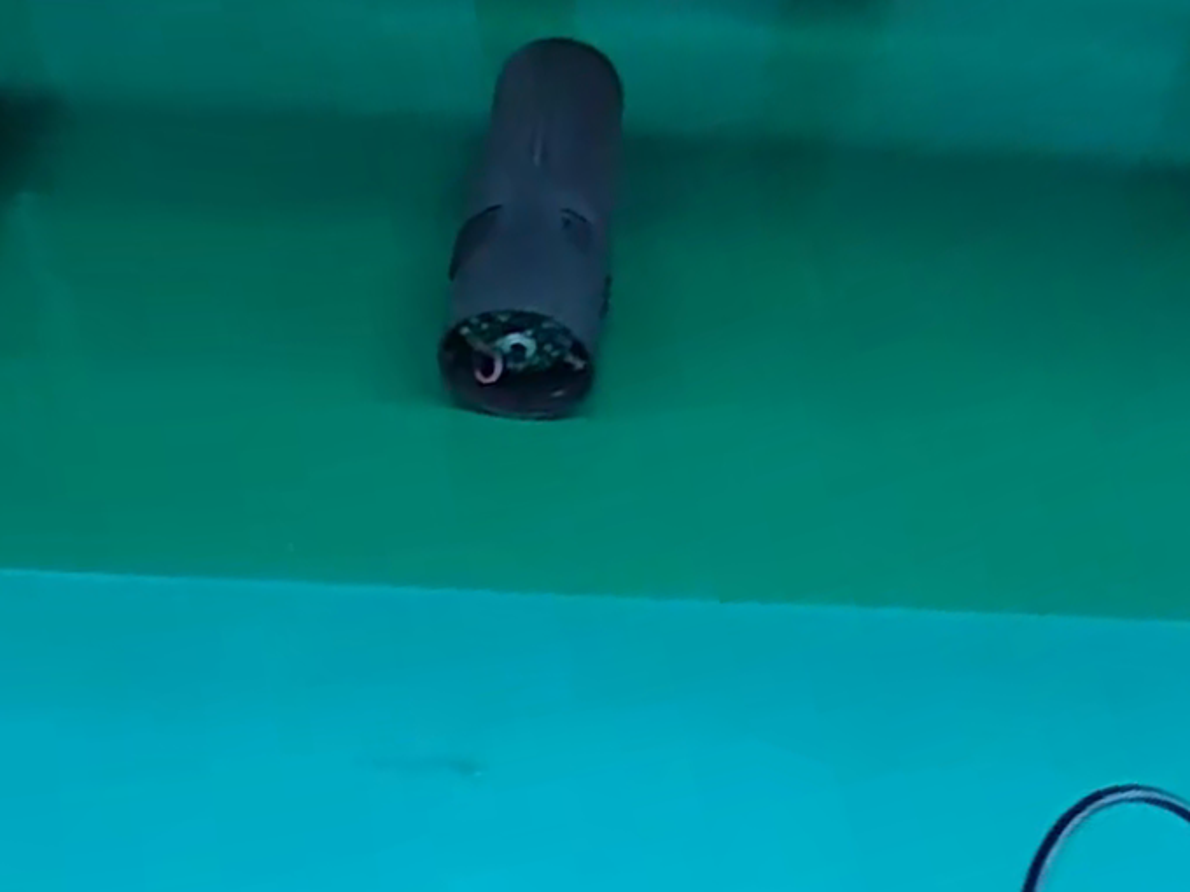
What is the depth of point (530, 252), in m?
0.46
